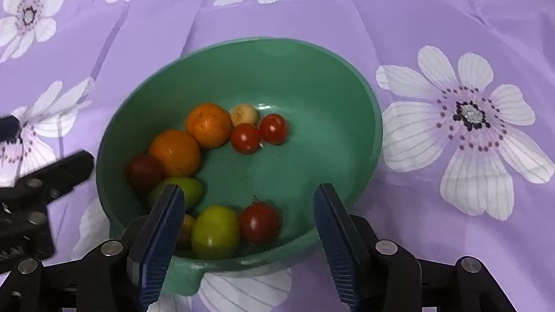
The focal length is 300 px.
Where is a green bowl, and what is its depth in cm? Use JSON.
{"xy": [327, 104], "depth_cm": 26.0}
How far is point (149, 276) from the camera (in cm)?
7.0
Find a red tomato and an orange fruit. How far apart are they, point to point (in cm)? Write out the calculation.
Red tomato: pixel (246, 139), depth ≈ 26.6 cm
Orange fruit: pixel (175, 148), depth ≈ 25.0 cm
Offset in the image plane ≈ 6.1 cm
Depth offset = 26.6 − 25.0 = 1.6 cm
Distance = √(offset in the image plane² + depth offset²) = √(6.1² + 1.6²) = 6.3 cm
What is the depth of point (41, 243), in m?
0.09
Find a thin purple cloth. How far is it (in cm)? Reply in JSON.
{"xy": [74, 31], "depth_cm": 55.7}
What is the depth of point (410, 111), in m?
0.29
